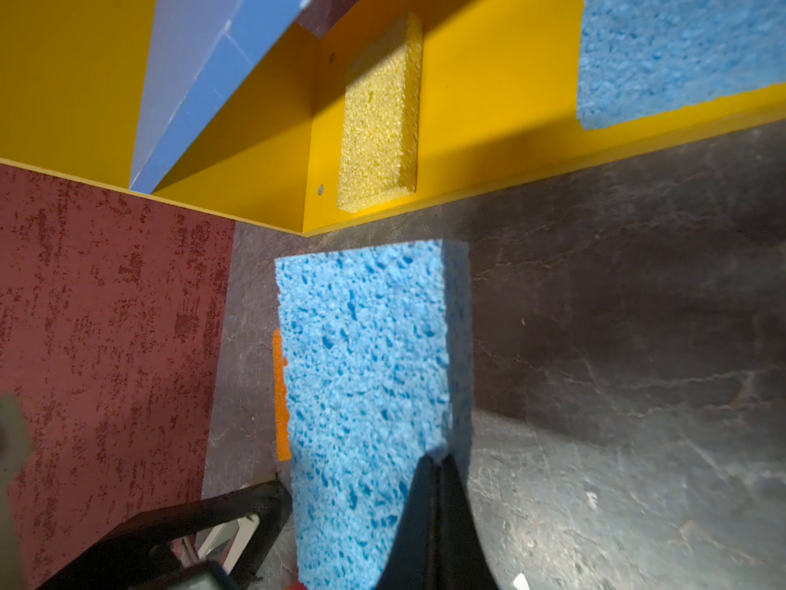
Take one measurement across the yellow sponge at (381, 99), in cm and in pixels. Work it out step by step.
Real span: about 12.1 cm
Edge pixels: (376, 204), (385, 33)
Apparent span = sqrt((385 - 376)^2 + (204 - 33)^2) = 171 px
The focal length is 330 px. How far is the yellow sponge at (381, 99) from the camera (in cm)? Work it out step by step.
Depth = focal length * real span / apparent span = 330 * 12.1 / 171 = 23.4 cm
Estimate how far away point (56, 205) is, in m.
0.428
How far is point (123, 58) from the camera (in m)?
0.244
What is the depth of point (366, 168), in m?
0.245
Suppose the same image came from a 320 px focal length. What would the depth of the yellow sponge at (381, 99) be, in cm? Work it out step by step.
Depth = focal length * real span / apparent span = 320 * 12.1 / 171 = 22.6 cm
